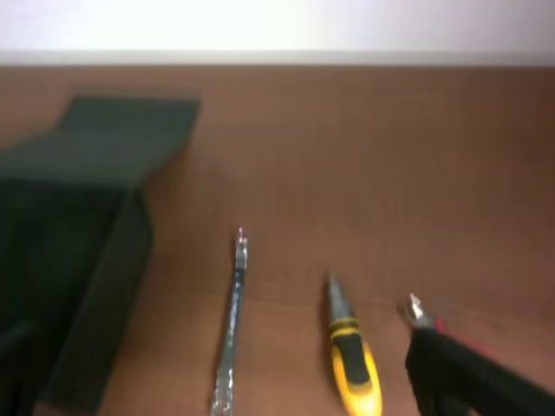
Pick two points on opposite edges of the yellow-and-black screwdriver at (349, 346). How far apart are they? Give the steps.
Actual size: about 2.7 cm
Endpoints: (332, 351), (365, 343)
Size in the image = sqrt((365 - 332)^2 + (351 - 343)^2) = 34 px
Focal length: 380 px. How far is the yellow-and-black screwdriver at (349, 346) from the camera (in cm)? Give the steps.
Distance from the camera = focal length * actual size / size in the image = 380 * 2.7 / 34 = 30.2 cm
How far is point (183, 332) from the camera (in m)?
0.328
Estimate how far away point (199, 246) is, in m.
0.382
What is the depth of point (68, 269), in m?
0.371
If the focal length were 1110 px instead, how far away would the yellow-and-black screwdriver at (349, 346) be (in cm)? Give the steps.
Distance from the camera = focal length * actual size / size in the image = 1110 * 2.7 / 34 = 88.1 cm
